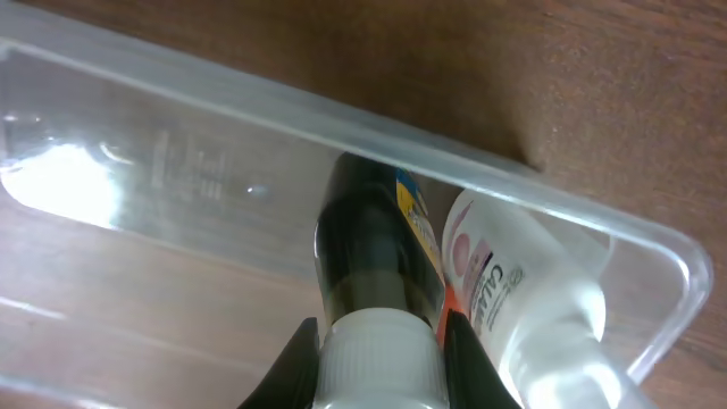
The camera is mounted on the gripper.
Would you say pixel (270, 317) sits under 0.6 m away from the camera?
Yes

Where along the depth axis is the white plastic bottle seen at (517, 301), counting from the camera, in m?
Its depth is about 0.122 m.

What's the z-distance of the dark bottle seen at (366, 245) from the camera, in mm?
Roughly 97 mm.

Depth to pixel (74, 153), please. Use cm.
Depth: 20.8 cm.

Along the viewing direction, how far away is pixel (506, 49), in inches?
Maybe 7.1 in.

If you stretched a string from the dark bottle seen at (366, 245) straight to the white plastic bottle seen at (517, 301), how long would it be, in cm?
Approximately 6.0 cm.

